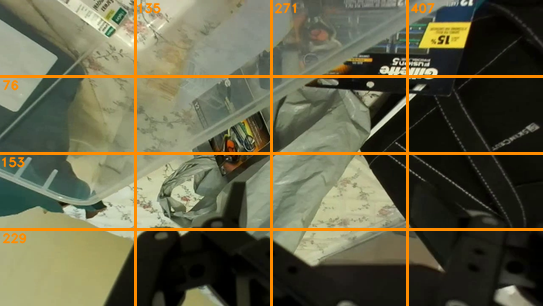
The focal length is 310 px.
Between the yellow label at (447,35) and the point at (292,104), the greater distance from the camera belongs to the point at (292,104).
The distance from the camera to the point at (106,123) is 635 mm.
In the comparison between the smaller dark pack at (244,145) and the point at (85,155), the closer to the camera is the smaller dark pack at (244,145).
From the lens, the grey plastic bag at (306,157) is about 412 mm away.
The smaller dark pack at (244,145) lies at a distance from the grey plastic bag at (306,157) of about 102 mm.
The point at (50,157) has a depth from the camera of 391 mm.
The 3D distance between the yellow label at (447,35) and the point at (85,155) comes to 645 mm.
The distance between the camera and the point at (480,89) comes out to 399 mm.
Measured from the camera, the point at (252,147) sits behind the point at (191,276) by 338 mm.
